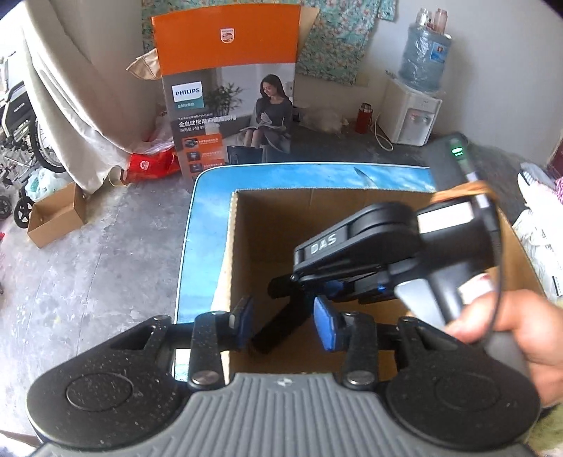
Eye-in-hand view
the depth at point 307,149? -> 128.3 centimetres.
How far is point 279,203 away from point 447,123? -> 187.3 centimetres.
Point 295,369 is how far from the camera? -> 24.2 centimetres.
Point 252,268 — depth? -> 30.3 centimetres.
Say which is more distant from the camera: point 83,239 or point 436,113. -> Point 436,113.
